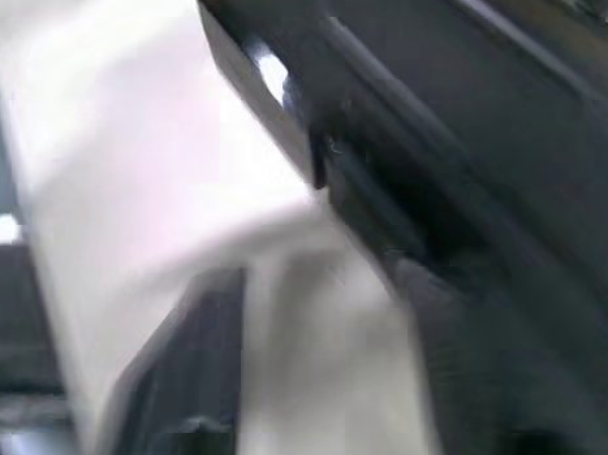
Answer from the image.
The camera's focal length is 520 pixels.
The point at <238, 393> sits 6.4 cm from the camera.
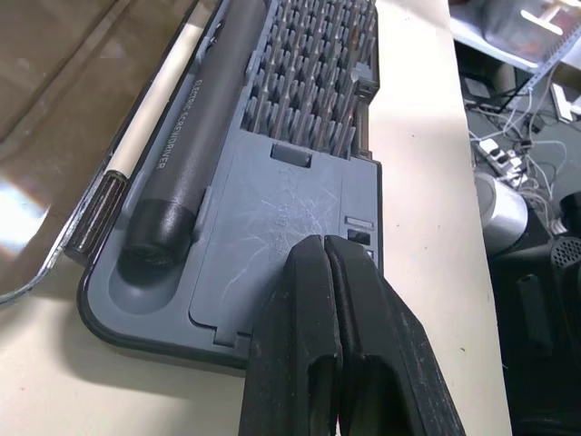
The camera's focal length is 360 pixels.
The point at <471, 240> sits 15.4 cm from the camera.
